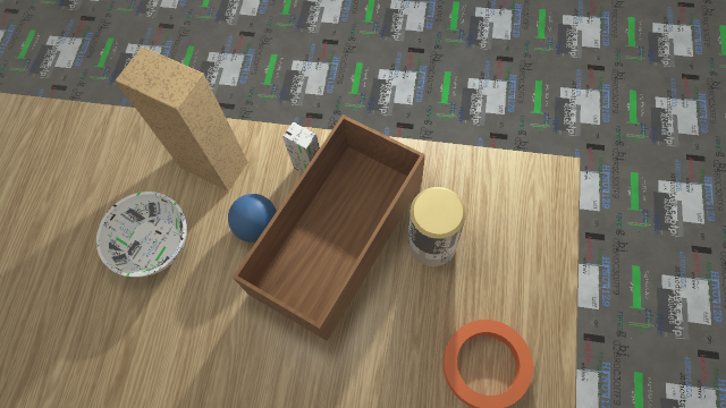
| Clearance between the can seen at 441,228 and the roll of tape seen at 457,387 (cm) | 8.6 |
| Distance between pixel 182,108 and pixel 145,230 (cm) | 25.2 |
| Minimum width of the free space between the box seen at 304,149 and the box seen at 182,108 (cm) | 6.9 |
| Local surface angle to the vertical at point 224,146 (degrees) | 0 |
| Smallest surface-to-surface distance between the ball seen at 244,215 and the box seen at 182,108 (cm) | 3.9 |
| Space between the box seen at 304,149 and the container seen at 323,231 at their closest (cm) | 1.0 |
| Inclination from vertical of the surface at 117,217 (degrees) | 21 |
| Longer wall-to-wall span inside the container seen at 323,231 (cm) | 25.2 |
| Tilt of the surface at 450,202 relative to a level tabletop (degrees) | 1 |
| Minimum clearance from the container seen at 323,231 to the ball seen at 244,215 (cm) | 1.0 |
